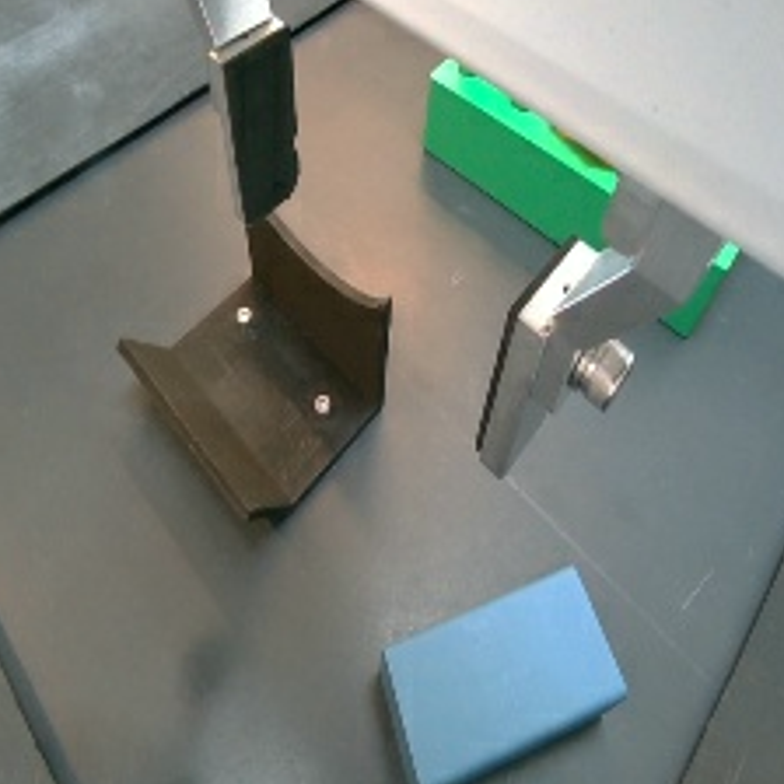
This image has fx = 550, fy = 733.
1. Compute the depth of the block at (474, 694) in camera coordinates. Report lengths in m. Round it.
0.24 m
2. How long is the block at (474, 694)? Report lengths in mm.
100 mm
